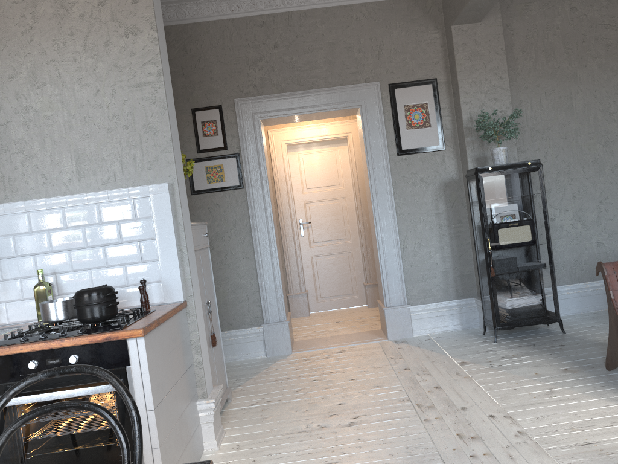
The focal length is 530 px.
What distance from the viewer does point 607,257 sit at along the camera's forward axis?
5104 millimetres

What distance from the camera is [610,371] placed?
343 cm

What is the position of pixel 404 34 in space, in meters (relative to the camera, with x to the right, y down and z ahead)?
(0.68, -1.84, 4.98)

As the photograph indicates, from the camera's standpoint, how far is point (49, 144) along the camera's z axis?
2.96m

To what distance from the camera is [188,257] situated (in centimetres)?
301

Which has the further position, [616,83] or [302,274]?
[302,274]

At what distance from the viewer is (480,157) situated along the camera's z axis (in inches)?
190

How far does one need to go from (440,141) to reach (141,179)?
296cm

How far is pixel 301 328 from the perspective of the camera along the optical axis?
608cm

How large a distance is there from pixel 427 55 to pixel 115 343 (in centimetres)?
391

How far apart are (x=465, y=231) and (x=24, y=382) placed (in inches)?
166

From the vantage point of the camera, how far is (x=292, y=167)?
22.8 feet

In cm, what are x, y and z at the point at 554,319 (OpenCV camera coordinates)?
(186, 73, 447)

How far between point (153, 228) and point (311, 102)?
96.6 inches

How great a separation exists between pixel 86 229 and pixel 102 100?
72 cm

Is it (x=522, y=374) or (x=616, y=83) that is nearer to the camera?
(x=522, y=374)

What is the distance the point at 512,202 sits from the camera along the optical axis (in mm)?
4428

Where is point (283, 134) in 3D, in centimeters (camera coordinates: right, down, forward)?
(-62, -123, 675)

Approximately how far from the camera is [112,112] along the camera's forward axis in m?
2.97

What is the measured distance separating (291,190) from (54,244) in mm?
4040

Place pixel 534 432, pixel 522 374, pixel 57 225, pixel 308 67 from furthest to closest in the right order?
pixel 308 67, pixel 522 374, pixel 57 225, pixel 534 432

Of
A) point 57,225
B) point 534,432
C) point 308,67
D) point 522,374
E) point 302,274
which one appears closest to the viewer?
point 534,432

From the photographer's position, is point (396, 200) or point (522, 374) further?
point (396, 200)
